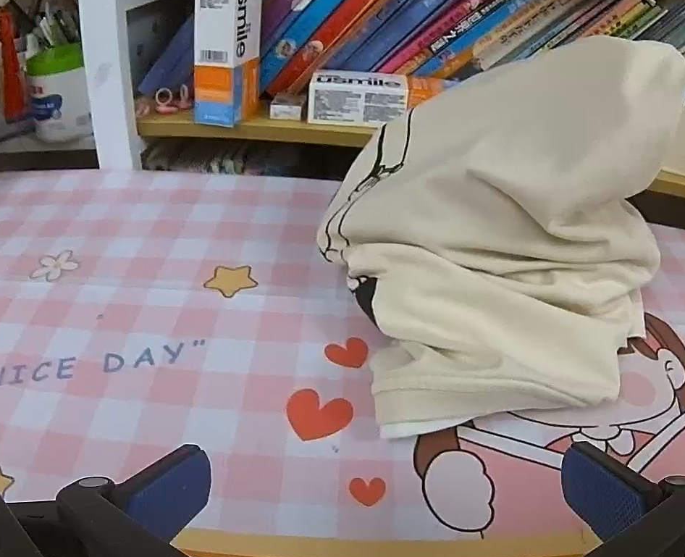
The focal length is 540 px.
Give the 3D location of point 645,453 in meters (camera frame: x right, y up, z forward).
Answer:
(0.160, -0.091, 0.242)

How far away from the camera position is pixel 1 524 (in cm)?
6.7

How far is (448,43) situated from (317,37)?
0.124m

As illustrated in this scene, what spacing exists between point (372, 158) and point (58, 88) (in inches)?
14.97

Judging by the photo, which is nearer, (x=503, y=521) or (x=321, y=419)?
(x=503, y=521)

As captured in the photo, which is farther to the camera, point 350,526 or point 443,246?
point 443,246

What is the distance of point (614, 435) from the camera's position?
0.253 m

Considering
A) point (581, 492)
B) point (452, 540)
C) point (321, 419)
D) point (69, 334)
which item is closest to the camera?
point (581, 492)

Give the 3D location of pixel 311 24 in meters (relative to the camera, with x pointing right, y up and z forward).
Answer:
(-0.033, 0.242, 0.474)

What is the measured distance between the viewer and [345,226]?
31.6cm

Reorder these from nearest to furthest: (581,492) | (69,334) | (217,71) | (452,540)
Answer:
1. (581,492)
2. (452,540)
3. (69,334)
4. (217,71)

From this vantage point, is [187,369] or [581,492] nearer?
[581,492]

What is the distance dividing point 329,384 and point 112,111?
34.2cm

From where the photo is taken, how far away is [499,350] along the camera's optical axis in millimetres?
254

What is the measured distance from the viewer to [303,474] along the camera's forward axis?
23.2 cm

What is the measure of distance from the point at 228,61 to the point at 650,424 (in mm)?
415

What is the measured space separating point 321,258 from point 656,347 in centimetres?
23.5

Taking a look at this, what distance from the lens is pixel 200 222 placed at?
0.402 meters

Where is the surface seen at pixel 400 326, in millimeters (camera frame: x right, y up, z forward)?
(30, -25, 276)

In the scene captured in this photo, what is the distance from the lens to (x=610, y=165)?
0.747 feet

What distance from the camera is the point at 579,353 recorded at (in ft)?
0.873

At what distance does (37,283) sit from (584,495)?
14.16 inches

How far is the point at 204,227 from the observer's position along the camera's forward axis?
398mm
